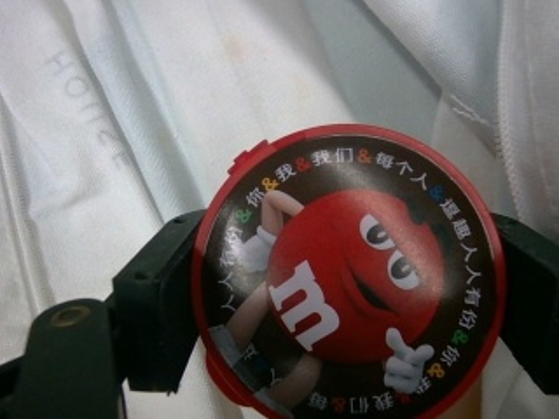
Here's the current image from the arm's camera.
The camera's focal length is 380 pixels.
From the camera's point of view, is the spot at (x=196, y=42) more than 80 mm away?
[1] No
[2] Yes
[2] Yes
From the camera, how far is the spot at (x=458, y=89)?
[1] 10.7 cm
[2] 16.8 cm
[1] 10.7 cm
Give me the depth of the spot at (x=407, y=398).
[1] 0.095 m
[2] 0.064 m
[2] 0.064 m
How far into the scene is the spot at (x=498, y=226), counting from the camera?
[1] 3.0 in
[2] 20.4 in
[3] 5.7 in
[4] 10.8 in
[1] 3.0 in
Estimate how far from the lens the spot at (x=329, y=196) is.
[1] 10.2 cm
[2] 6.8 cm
[2] 6.8 cm
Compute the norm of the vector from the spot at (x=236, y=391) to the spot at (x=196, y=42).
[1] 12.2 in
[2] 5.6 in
[2] 5.6 in
